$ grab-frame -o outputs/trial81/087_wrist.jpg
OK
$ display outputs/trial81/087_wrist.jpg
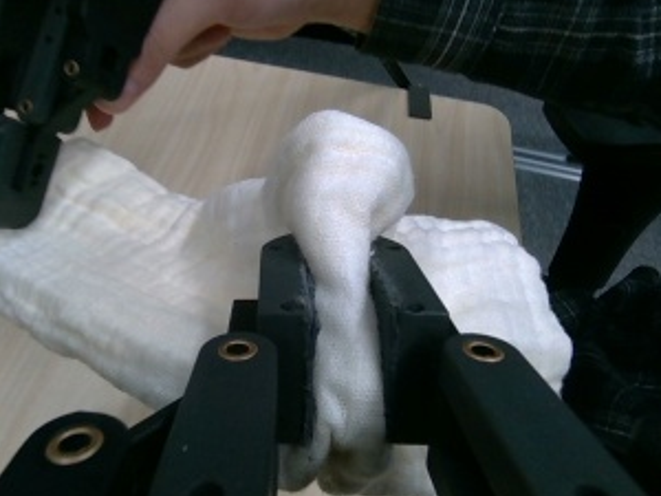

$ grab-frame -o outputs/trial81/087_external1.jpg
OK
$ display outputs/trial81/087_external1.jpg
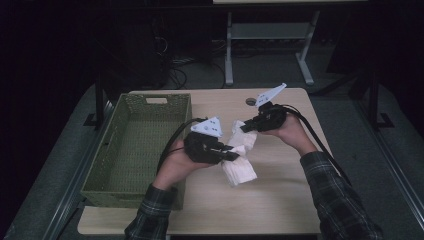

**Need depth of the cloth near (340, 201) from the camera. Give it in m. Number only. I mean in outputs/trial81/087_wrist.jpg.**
0.108

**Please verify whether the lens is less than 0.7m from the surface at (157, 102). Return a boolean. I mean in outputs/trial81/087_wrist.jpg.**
true

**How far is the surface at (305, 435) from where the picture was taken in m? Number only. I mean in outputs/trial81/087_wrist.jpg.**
0.082

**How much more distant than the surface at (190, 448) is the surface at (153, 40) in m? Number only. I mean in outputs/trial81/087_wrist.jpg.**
0.124

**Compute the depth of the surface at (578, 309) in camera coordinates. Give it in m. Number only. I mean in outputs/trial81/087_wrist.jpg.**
0.423

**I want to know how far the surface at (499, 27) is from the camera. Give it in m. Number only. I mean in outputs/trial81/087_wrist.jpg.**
0.235

